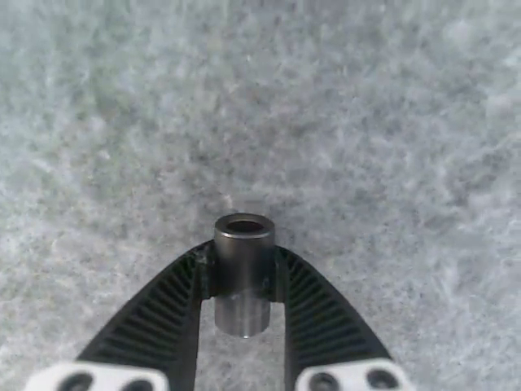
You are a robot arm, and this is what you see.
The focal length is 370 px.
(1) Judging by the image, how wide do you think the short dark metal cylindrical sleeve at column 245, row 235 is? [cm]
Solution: 1.6 cm.
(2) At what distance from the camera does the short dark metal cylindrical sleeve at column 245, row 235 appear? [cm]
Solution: 10.7 cm.
